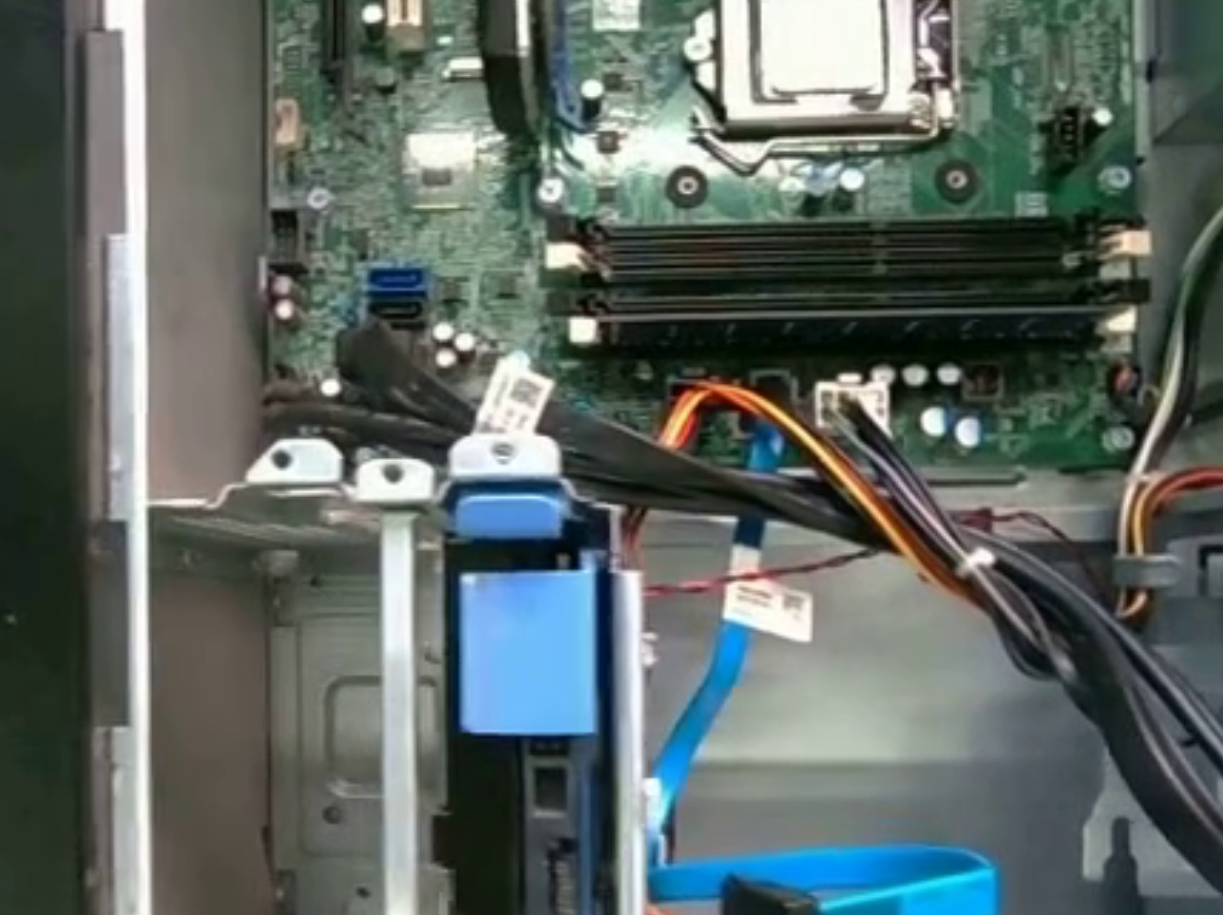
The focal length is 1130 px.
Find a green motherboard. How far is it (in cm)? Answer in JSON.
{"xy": [397, 175], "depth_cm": 32.2}
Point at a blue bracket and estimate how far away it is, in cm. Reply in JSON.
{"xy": [888, 896], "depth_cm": 19.3}
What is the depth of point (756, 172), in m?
0.317
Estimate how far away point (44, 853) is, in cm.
16.9
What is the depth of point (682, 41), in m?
0.319
